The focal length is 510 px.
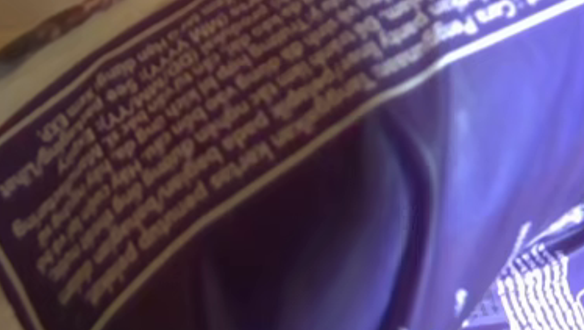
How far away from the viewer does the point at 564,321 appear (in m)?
0.116

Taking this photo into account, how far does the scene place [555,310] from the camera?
11.4cm

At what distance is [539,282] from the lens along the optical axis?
0.110 m

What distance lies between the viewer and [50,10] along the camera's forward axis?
23.4 cm
